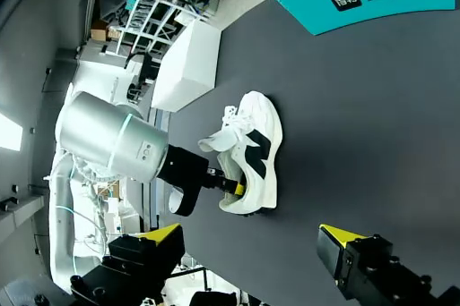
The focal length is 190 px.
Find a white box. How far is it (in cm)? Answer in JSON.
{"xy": [187, 72], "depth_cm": 57.3}
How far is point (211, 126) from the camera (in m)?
0.65
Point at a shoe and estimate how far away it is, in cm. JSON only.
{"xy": [247, 142], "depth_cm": 39.1}
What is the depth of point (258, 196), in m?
0.39
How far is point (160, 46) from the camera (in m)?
4.00
